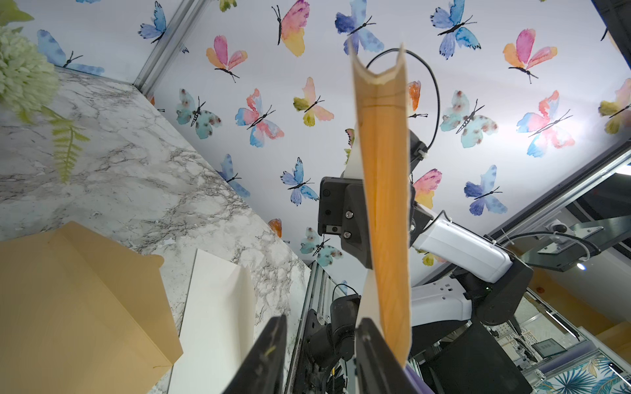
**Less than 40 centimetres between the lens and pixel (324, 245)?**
No

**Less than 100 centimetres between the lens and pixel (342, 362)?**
Yes

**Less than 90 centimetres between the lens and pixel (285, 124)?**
Yes

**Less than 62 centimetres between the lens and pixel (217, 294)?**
Yes

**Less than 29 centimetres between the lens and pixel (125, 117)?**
No

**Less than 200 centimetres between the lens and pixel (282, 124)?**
Yes

